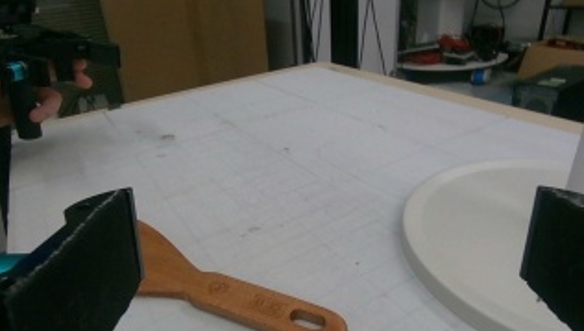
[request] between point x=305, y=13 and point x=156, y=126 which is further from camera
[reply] Point x=305, y=13, I'd say.
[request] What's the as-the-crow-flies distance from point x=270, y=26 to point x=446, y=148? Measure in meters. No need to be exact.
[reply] approx 2.2 meters
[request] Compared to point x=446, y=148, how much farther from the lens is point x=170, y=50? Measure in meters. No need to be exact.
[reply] About 1.5 meters.
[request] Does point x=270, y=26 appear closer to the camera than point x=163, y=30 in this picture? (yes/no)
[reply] no
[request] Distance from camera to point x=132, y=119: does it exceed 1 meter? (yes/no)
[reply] no
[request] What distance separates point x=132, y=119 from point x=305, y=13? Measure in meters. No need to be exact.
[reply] It's about 1.1 meters.
